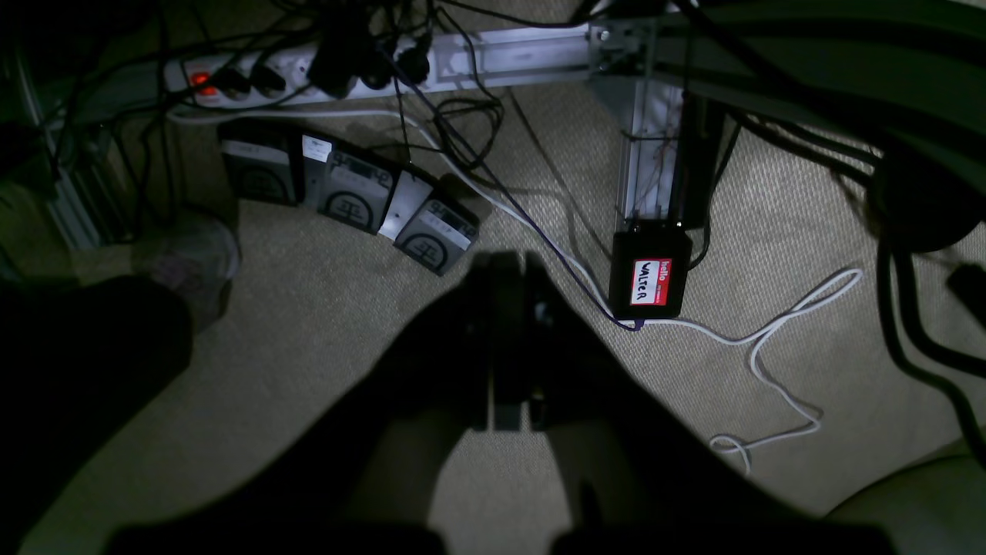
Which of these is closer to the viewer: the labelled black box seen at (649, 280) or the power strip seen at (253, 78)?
power strip
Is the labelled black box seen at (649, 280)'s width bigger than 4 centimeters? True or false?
True
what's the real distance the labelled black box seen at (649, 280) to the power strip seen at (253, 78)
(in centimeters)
54.3
